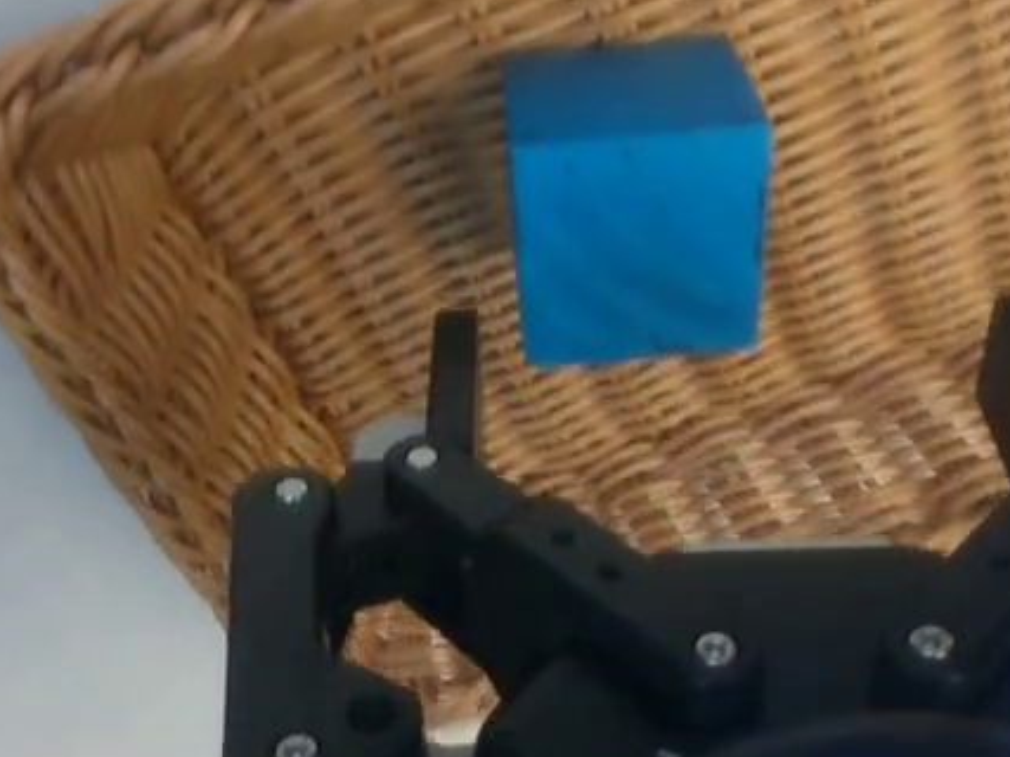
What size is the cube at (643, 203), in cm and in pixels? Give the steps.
True span ~ 7.0 cm
Edge pixels: (632, 43), (654, 357)
Apparent span = sqrt((654 - 632)**2 + (357 - 43)**2) = 315 px
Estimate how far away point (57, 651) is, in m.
0.430
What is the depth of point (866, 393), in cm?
37.0
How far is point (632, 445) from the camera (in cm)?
38.1
